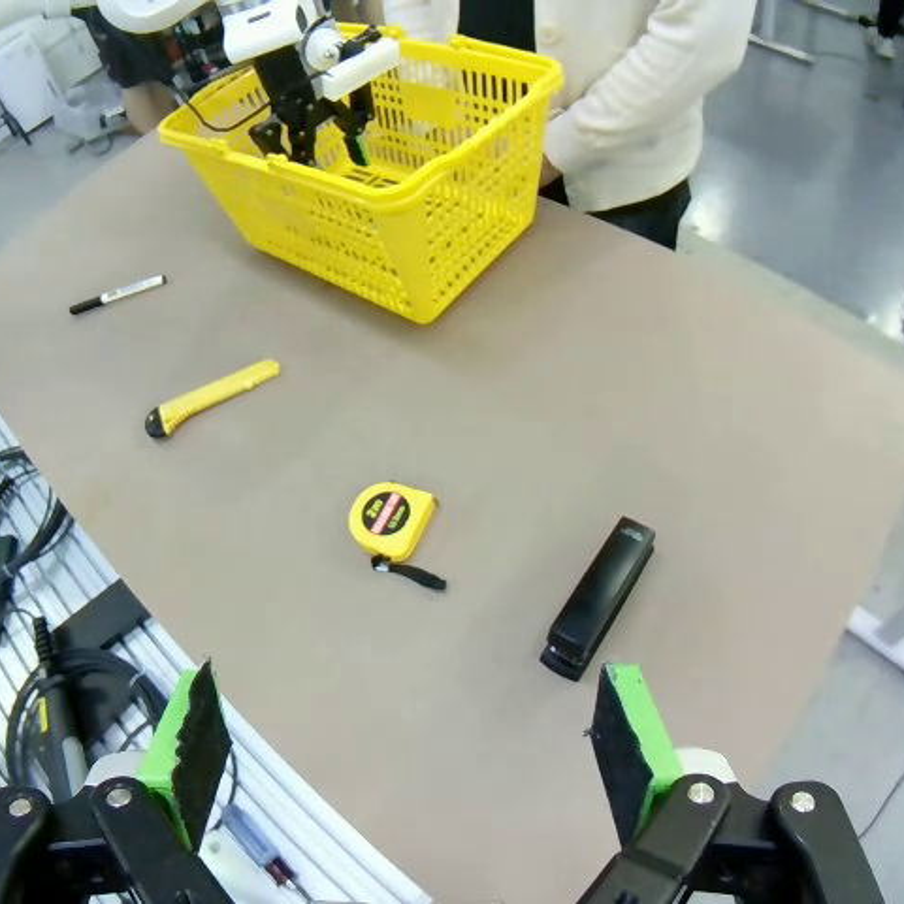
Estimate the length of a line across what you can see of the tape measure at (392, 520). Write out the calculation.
Real size ~ 7.4 cm
Endpoints: (388, 482), (399, 574)
Apparent size = sqrt((399 - 388)**2 + (574 - 482)**2) = 93 px
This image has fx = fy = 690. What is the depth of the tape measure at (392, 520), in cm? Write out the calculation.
Distance from the camera = focal length * real size / apparent size = 690 * 7.4 / 93 = 54.9 cm
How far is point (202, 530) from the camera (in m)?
0.582
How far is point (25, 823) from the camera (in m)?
0.084
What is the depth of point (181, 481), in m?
0.615
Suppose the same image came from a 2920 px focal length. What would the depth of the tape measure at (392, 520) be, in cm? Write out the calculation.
Distance from the camera = focal length * real size / apparent size = 2920 * 7.4 / 93 = 232.3 cm
